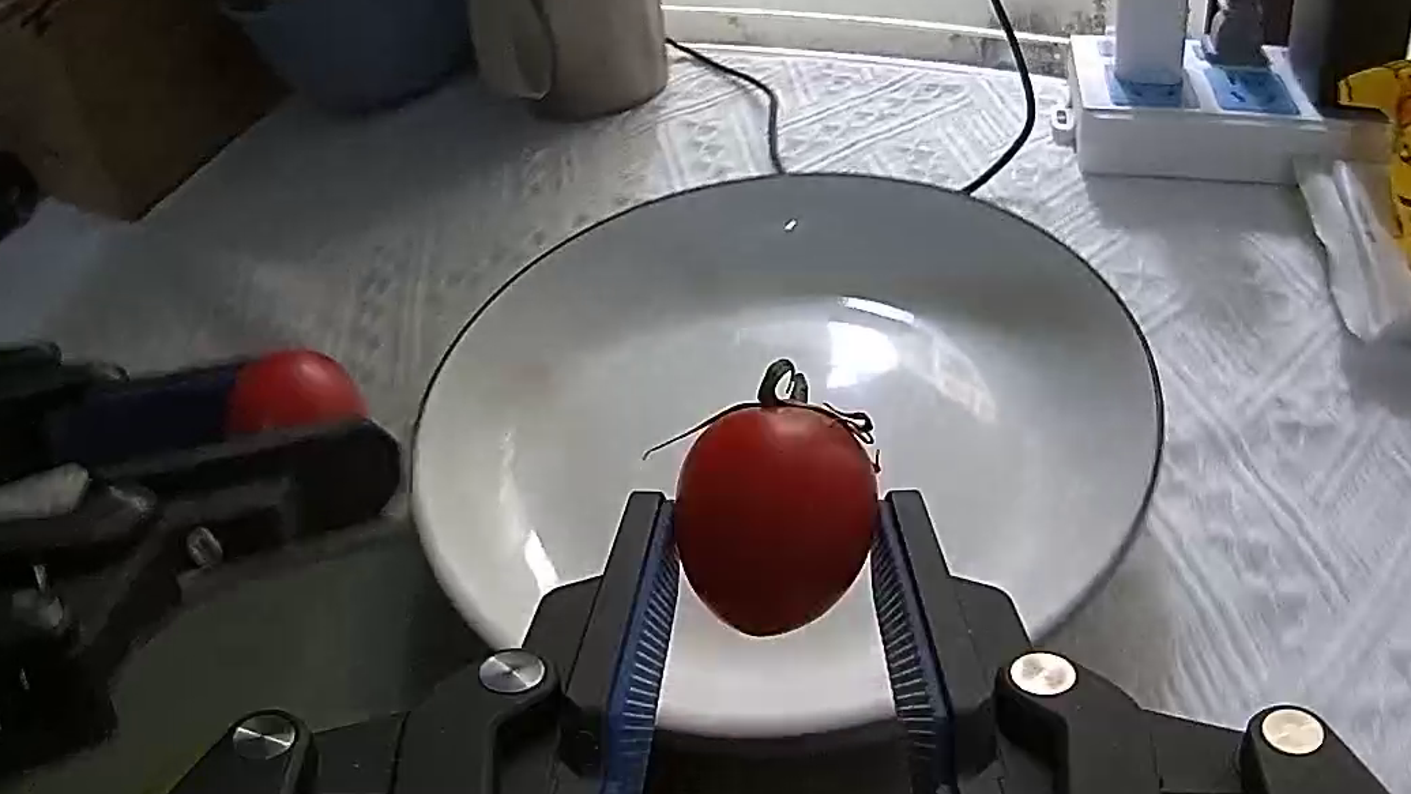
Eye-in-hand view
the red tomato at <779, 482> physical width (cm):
3
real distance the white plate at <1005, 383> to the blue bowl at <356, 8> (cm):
34
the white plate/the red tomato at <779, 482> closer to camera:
red tomato
